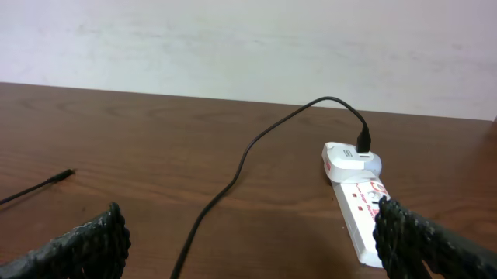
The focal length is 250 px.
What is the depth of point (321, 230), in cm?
29.8
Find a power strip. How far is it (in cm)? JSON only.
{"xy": [352, 167], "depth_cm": 32.3}
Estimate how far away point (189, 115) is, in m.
0.540
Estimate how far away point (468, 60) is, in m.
0.539
